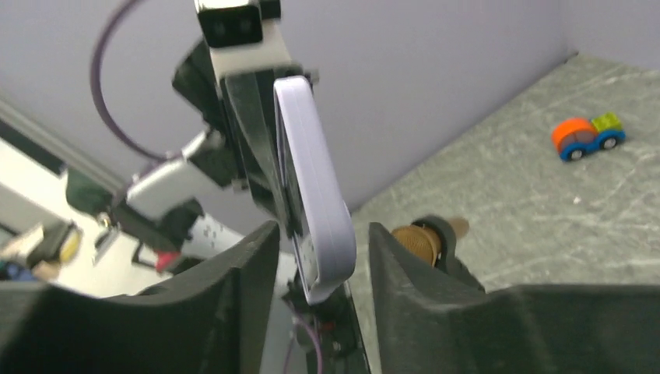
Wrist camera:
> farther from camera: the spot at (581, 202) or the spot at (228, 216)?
spot at (228, 216)
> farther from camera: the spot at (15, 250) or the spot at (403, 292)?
spot at (15, 250)
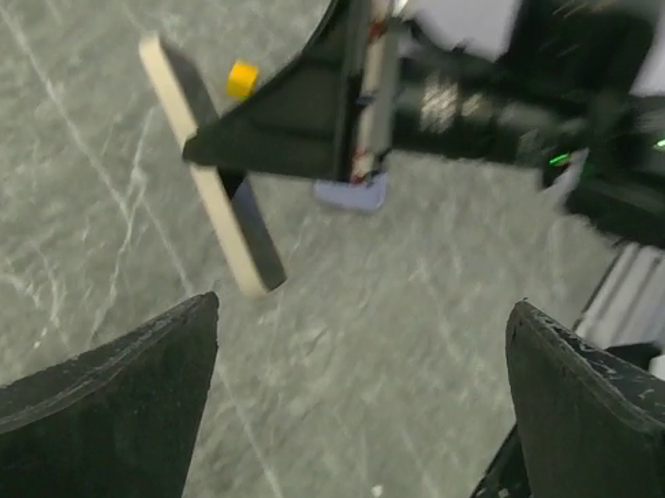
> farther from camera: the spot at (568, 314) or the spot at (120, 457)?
spot at (568, 314)
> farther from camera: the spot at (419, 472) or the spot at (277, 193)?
spot at (277, 193)
